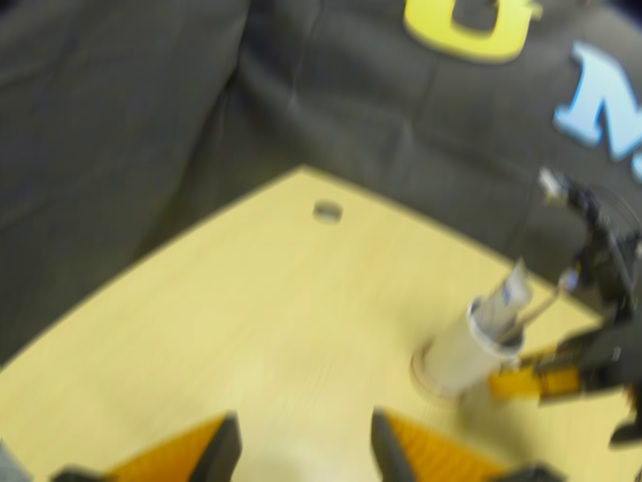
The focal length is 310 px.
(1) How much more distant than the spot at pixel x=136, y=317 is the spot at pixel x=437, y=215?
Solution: 38.7 cm
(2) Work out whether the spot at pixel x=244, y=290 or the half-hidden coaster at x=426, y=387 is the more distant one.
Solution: The spot at pixel x=244, y=290
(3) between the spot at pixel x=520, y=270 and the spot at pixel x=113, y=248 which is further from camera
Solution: The spot at pixel x=113, y=248
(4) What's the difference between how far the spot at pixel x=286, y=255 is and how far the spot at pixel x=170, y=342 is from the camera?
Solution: 17.3 cm
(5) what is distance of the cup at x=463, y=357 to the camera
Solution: 29.4 cm
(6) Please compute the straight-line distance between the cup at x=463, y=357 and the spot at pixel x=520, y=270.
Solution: 12.6 cm
